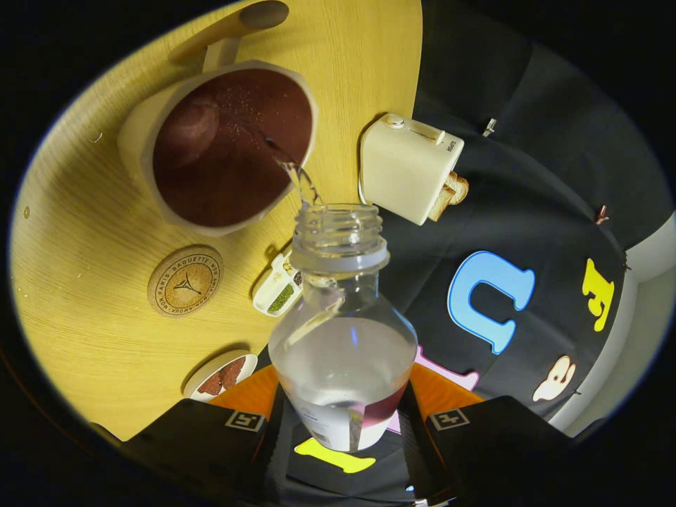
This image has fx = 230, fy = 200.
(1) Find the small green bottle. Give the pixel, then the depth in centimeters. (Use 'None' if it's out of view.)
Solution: None
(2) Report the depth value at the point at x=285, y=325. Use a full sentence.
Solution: The camera depth at the point at x=285, y=325 is 8.9 cm.
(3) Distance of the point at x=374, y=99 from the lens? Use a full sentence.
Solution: The z-distance from the camera to the point at x=374, y=99 is 29.9 cm.
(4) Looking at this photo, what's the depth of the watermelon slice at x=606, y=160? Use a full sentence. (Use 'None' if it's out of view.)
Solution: None
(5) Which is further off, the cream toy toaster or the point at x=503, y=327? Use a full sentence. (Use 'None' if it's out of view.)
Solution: Comparing the point at x=503, y=327 and the cream toy toaster, the more distant object is the point at x=503, y=327.
